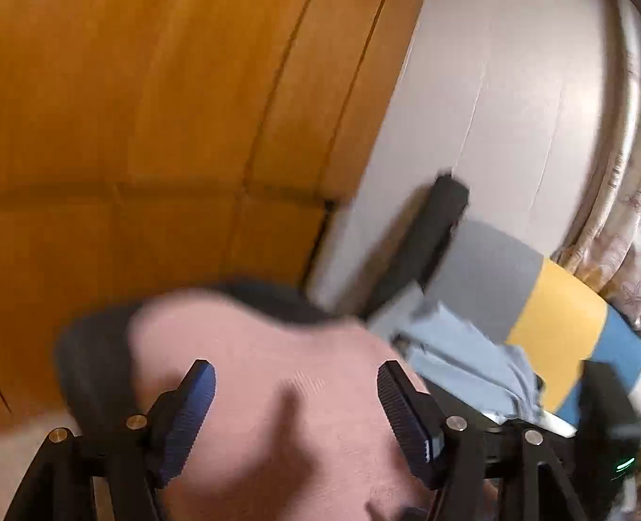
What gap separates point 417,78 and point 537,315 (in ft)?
3.848

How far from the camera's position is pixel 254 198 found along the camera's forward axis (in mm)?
769

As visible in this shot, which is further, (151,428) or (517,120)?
(517,120)

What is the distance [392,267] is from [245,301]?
0.840 m

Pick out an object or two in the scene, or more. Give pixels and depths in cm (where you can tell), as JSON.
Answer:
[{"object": "folded pink knit sweater", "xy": [282, 409]}, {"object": "dark table", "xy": [83, 357]}, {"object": "light blue garment", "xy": [467, 361], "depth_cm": 69.5}]

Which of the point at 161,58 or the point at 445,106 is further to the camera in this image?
the point at 445,106

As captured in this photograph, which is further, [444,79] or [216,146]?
[444,79]

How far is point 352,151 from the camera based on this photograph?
3.725ft

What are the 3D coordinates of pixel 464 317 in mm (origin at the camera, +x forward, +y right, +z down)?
(960, 531, 198)

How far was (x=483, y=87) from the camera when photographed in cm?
102.6

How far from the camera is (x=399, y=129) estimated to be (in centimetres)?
128.6

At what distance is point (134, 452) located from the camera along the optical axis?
0.053 meters

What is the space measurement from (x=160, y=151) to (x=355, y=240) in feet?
3.744

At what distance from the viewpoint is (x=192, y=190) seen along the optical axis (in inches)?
22.97

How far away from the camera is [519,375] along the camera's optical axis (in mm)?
663

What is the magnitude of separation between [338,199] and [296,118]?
0.489 meters

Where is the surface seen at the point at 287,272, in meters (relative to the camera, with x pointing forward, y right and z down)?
(1.098, -0.125, 0.046)

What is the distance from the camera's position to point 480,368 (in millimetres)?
678
